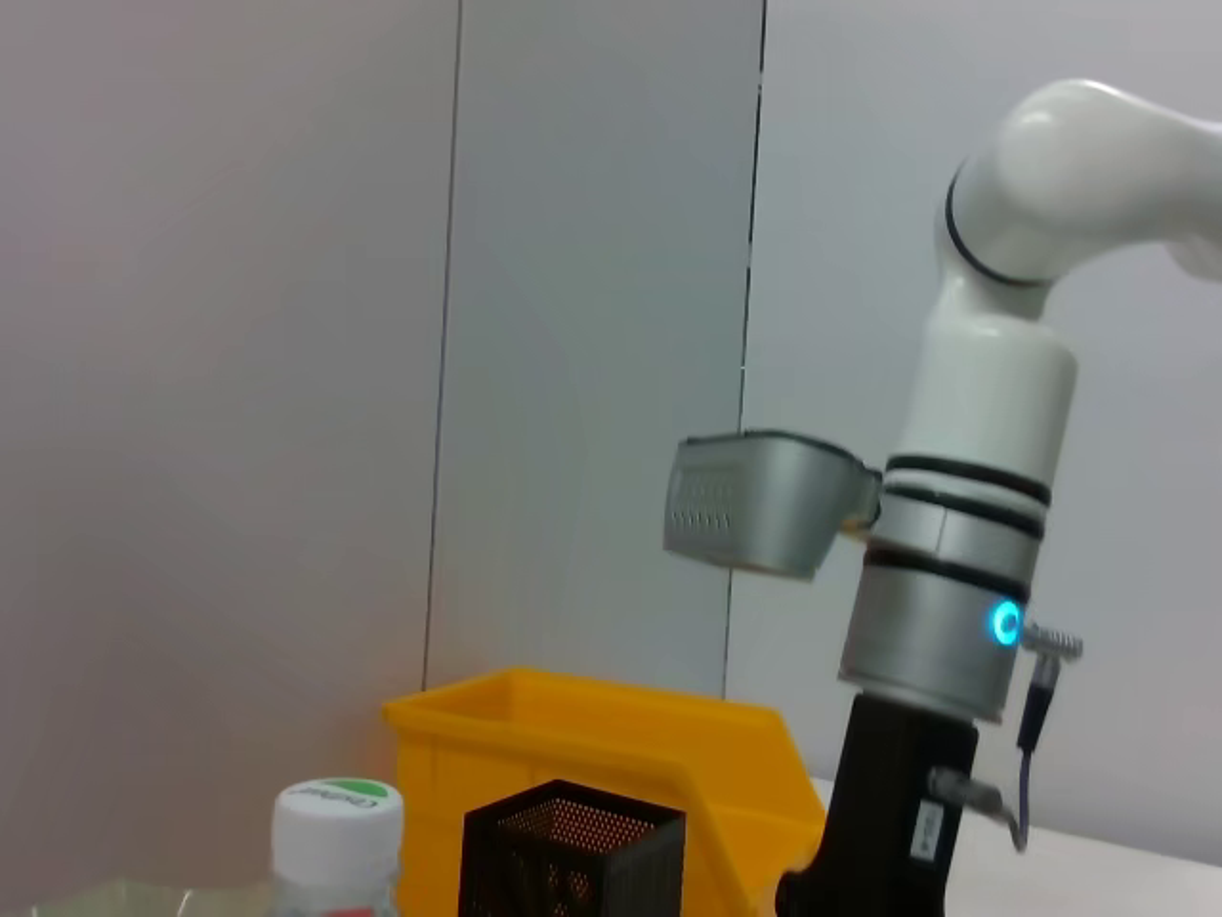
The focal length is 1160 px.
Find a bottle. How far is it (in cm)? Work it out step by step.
Pixel: (337, 830)
Opposite edges: (273, 848), (398, 848)
Apparent size = 398 - 273 = 125 px
Real size ~ 3.0 cm
Depth = focal length * real size / apparent size = 1160 * 3.0 / 125 = 27.8 cm
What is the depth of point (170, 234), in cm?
54.2
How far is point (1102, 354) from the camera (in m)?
0.91
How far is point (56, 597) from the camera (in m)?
0.51
